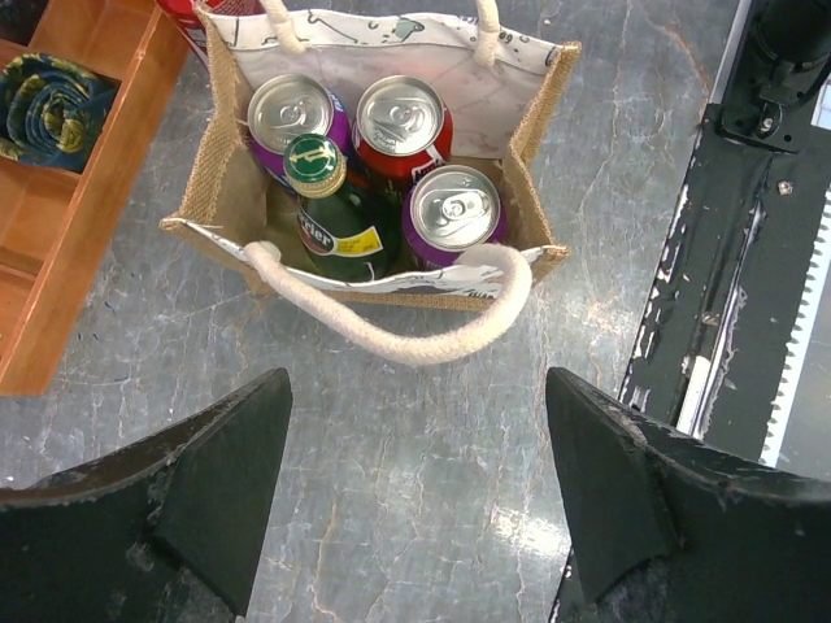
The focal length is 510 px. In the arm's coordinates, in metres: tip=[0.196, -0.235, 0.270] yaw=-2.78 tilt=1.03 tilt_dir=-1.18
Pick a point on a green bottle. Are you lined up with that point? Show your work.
Green bottle: at (339, 234)
Going straight down, the gripper lands at: (437, 384)
Offset right in the picture ≈ -0.051 m
Offset up in the picture ≈ 0.083 m
Picture right, in the arm's axes = (cos(yaw), sin(yaw)) = (cos(-2.78), sin(-2.78)) = (-0.935, -0.354)
Picture up, in the arm's axes = (-sin(yaw), cos(yaw)) = (0.354, -0.935)
Move = offset right * picture right + offset up * picture up = -0.051 * (-0.935, -0.354) + 0.083 * (0.354, -0.935) = (0.077, -0.060) m
Target = tip + move = (0.196, -0.235) + (0.077, -0.060) = (0.273, -0.295) m
Distance to move = sqrt(0.077^2 + (-0.060)^2) = 0.098 m
Lined up (within 0.02 m)? 0.098 >= 0.02, so no
